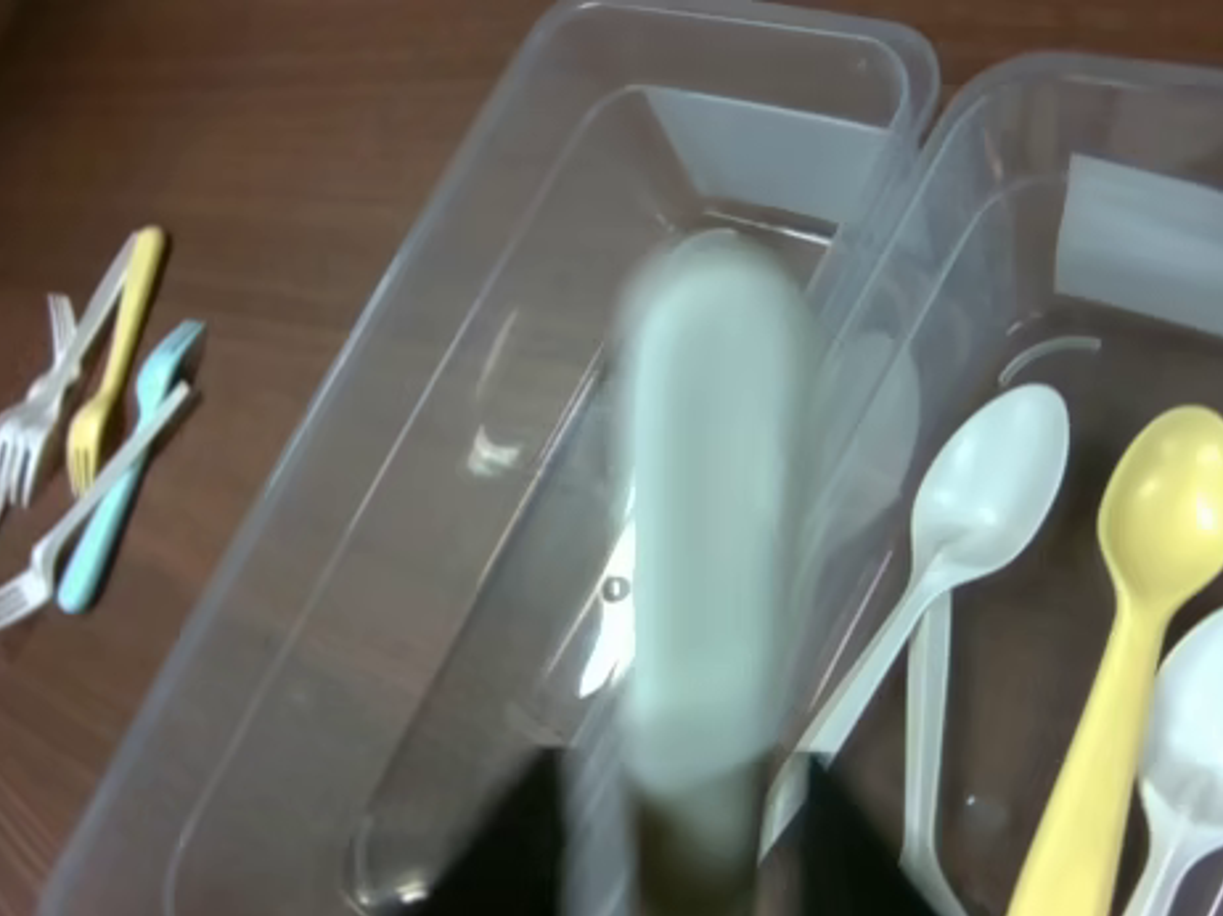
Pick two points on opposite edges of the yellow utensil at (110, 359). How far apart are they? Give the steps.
Physical span ≈ 15.6 cm
Opposite edges: (72, 489), (150, 225)
Span in the image = √((150 - 72)² + (489 - 225)²) = 275 px
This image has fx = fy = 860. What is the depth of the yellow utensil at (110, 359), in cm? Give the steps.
Distance from the camera = focal length × physical span / span in the image = 860 × 15.6 / 275 = 48.8 cm
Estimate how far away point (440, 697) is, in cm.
31.9
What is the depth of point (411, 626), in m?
0.31
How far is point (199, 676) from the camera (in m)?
0.25
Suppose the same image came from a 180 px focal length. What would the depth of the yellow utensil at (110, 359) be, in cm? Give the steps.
Distance from the camera = focal length × physical span / span in the image = 180 × 15.6 / 275 = 10.2 cm
